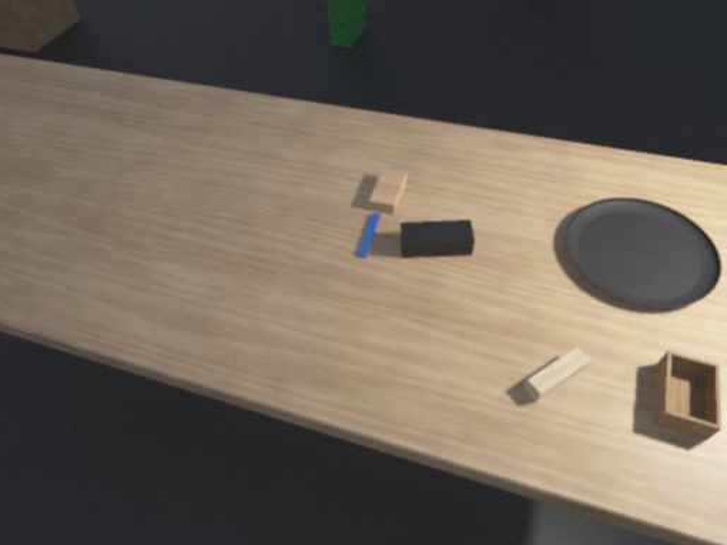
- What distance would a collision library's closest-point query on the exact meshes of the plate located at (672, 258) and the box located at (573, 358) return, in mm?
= 86
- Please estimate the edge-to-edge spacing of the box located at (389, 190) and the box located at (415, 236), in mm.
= 41
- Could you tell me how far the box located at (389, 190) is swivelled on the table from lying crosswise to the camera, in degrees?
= 73
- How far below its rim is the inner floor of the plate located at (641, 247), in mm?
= 10
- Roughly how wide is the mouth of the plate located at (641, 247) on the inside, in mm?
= 167
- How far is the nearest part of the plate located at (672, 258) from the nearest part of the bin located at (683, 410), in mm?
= 62
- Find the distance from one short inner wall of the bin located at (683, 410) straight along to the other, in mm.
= 61
